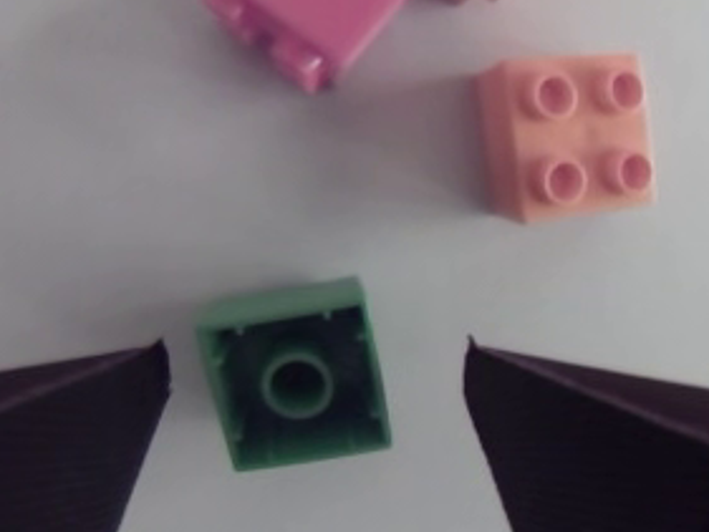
Input: the depth at pixel (359, 528)?
A. 0.34 m B. 0.14 m C. 0.53 m D. 0.22 m
Output: B. 0.14 m
Input: closer one? pixel (568, 387) / pixel (319, 66)
A. pixel (319, 66) B. pixel (568, 387)
Output: B. pixel (568, 387)
Input: camera to pixel (447, 197) distance pls
A. 0.22 m B. 0.12 m C. 0.07 m D. 0.39 m
Output: B. 0.12 m
